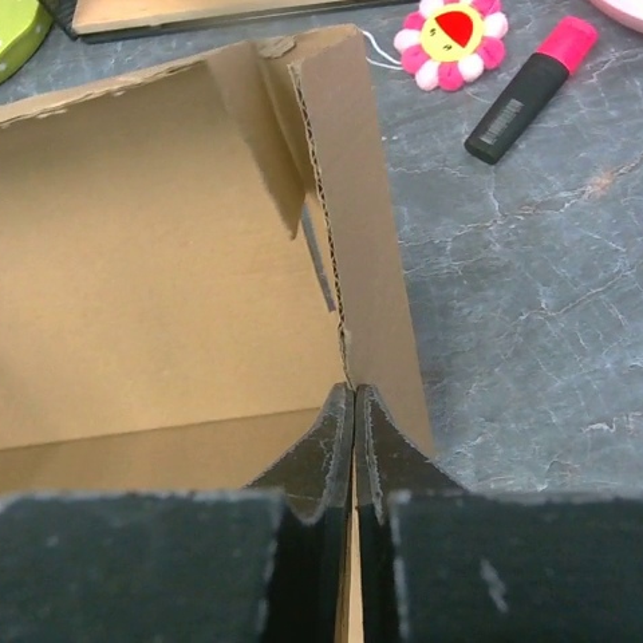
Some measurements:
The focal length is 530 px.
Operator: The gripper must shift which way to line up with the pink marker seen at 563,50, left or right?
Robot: Right
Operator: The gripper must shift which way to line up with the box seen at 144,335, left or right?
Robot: Left
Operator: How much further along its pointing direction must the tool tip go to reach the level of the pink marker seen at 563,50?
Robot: 245 millimetres
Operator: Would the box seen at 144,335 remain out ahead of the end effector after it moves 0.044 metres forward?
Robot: Yes
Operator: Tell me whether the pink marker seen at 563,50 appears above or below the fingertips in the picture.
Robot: Above
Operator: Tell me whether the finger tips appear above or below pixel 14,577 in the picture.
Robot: Above
